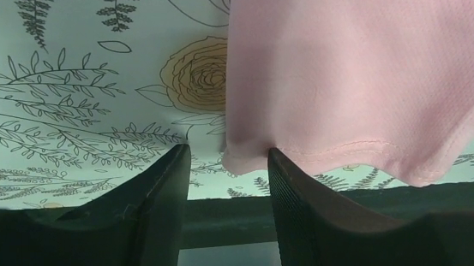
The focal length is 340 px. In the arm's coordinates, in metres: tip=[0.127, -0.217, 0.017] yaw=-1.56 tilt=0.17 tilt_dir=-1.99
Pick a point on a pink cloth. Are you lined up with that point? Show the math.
Pink cloth: pixel (369, 33)
Where the gripper would land: (225, 147)
Gap right in the image ~ 0.046 m
Gap up in the image ~ 0.062 m
Image right, in the arm's axes = (cos(yaw), sin(yaw)) = (cos(-1.56), sin(-1.56)) = (0.011, -1.000)
Image up, in the arm's axes = (-sin(yaw), cos(yaw)) = (1.000, 0.011)
Move = gap right * image right + gap up * image up = 0.046 * (0.011, -1.000) + 0.062 * (1.000, 0.011) = (0.063, -0.045) m
Goal = tip + move = (0.127, -0.217) + (0.063, -0.045) = (0.190, -0.262) m
Length of the move = sqrt(0.063**2 + (-0.045)**2) = 0.077 m
Lined up (within 0.02 m)? 0.077 >= 0.02, so no
